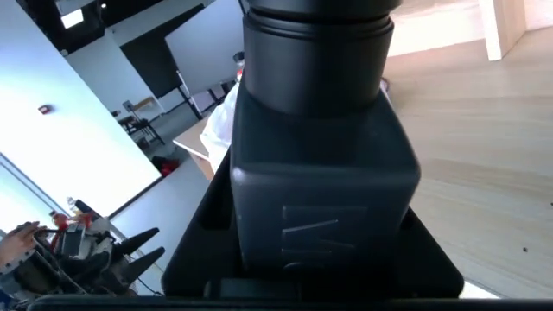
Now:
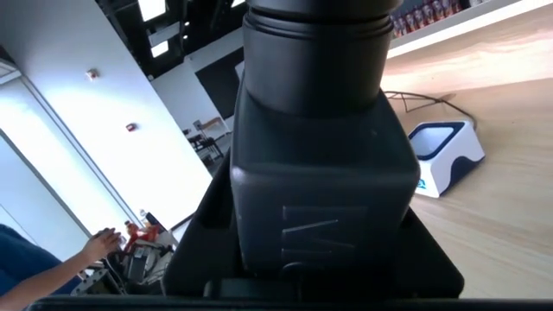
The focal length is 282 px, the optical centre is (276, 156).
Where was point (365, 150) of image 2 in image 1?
on the gripper
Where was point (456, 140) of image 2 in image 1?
hidden
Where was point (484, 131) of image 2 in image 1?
[395, 92]
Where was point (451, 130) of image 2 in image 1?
hidden
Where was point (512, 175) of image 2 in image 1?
[411, 124]
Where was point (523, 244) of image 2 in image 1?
hidden
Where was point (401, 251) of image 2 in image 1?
on the gripper
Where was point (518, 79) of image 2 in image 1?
[420, 48]
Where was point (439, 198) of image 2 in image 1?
hidden
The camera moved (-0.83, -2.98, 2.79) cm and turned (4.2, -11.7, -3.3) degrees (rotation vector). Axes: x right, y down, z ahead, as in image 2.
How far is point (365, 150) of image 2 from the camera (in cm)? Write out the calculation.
Same point in image 1: it moves with the camera, so can't triangulate
Depth ≈ 5.7 cm
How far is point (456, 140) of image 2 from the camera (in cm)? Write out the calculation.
Same point in image 1: hidden, so can't triangulate
Depth ≈ 41.0 cm
